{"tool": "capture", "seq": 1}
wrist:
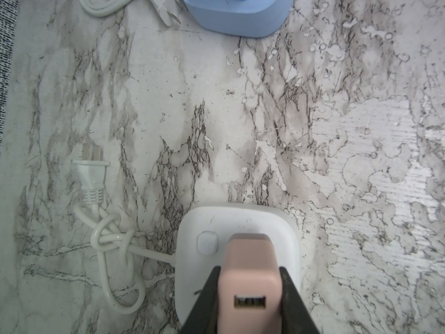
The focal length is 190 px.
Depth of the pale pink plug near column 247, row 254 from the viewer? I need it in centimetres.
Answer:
8.4 cm
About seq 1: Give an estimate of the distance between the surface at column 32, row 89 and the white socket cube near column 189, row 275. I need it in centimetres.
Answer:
32.4 cm
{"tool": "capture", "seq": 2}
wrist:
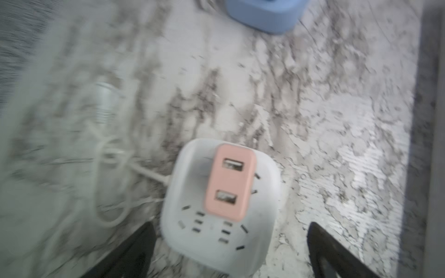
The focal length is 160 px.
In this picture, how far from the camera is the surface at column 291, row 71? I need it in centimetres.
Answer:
17.9 cm
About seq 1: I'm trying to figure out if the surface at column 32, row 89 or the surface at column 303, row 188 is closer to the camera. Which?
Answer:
The surface at column 303, row 188
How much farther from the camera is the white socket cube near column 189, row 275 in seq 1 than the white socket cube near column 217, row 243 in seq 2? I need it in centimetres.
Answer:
2.3 cm
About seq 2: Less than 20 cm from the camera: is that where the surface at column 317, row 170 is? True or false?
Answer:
True
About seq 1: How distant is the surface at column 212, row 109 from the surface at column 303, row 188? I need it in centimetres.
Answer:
10.8 cm
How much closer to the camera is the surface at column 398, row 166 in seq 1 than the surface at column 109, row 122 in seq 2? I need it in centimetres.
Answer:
8.5 cm
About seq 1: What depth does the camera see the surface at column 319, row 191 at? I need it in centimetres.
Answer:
14.3 cm
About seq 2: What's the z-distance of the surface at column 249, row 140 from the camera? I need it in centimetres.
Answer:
17.2 cm
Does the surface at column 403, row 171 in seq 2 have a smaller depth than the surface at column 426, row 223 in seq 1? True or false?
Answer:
False
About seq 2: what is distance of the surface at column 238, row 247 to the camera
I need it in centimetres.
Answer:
12.7 cm
